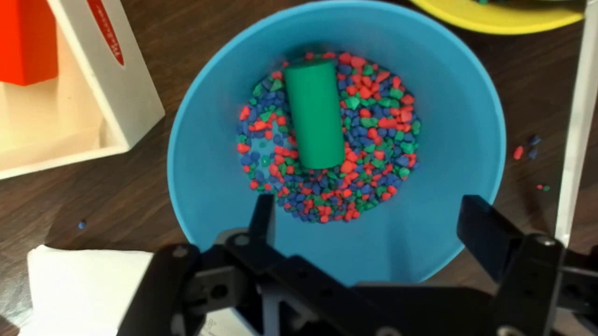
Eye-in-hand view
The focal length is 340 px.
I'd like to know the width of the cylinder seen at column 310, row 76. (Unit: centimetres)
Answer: The breadth of the cylinder seen at column 310, row 76 is about 2.8 centimetres.
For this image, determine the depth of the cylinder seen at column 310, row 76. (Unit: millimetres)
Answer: From the viewpoint of this photo, the cylinder seen at column 310, row 76 is 188 millimetres away.
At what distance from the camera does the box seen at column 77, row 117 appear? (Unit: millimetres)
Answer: From the viewpoint of this photo, the box seen at column 77, row 117 is 218 millimetres away.
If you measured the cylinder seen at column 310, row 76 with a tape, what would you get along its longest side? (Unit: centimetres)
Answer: A ruler laid along the cylinder seen at column 310, row 76 would read about 6.2 centimetres.
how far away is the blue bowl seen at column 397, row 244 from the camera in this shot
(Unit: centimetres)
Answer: The blue bowl seen at column 397, row 244 appears at a camera distance of 22.9 centimetres.
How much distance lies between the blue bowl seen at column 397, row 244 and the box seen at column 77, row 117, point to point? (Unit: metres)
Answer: Straight-line distance, the blue bowl seen at column 397, row 244 to the box seen at column 77, row 117: 0.223 metres.
